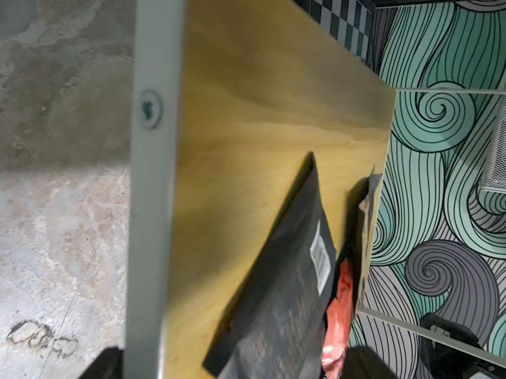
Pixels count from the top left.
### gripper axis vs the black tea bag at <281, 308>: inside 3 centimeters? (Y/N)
Y.

